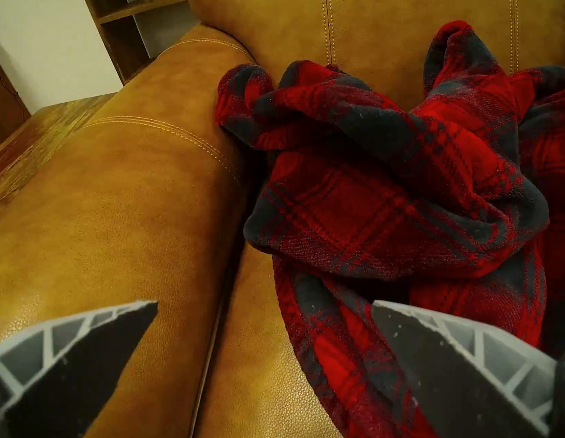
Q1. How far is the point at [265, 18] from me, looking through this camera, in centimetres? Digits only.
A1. 51.7

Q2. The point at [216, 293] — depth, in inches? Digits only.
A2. 13.3

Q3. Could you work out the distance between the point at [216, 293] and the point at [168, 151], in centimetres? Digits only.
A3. 16.0

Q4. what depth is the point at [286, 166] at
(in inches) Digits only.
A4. 10.1

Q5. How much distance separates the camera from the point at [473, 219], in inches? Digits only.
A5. 7.4

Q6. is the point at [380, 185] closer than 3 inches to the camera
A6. Nope.

